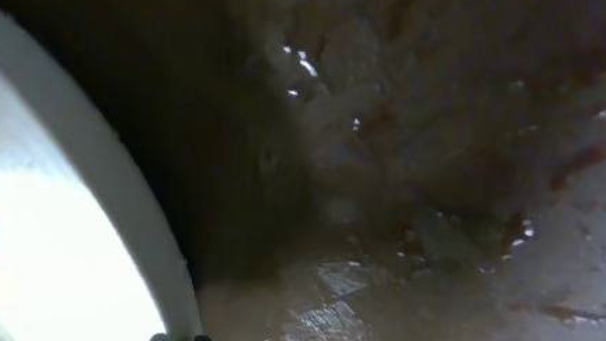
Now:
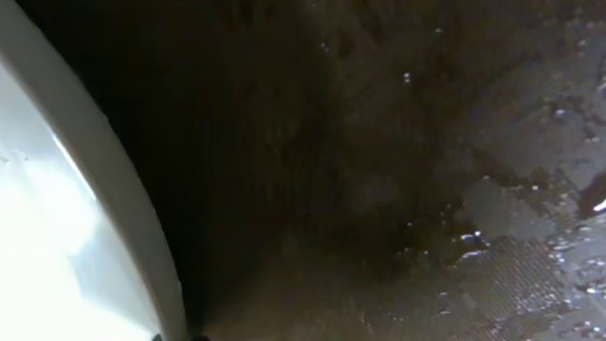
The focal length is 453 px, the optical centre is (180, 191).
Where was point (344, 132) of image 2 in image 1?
[309, 162]
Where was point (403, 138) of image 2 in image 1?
[357, 170]
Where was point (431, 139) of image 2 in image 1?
[379, 172]
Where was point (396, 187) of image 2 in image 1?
[355, 210]
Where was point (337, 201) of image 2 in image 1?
[309, 219]
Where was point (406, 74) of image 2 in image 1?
[354, 117]
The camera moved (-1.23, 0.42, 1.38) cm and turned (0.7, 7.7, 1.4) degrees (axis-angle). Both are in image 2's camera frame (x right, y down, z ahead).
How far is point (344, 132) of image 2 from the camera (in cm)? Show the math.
Same point in image 1: (309, 162)
Lens distortion: small
With the camera's turn undone = (309, 162) rotated by (-0.7, -7.7, -1.4) degrees = (245, 166)
Disparity in x = 245 - 344 = -99 px
Pixels from centre = 245 - 180 = 65 px
Depth = (focal length * move right - pixels from centre * move ahead) / disparity = (453 * (-1.23) - 65 * 1.38) / (-99) = (-557.19 - 89.7) / (-99) = -646.89 / (-99) = 6.5 cm
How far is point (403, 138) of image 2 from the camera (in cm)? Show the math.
Same point in image 1: (357, 170)
Lens distortion: small
With the camera's turn undone = (357, 170) rotated by (-0.7, -7.7, -1.4) degrees = (289, 173)
Disparity in x = 289 - 403 = -114 px
Pixels from centre = 289 - 180 = 109 px
Depth = (focal length * move right - pixels from centre * move ahead) / disparity = (453 * (-1.23) - 109 * 1.38) / (-114) = (-557.19 - 150.42) / (-114) = -707.61 / (-114) = 6.2 cm
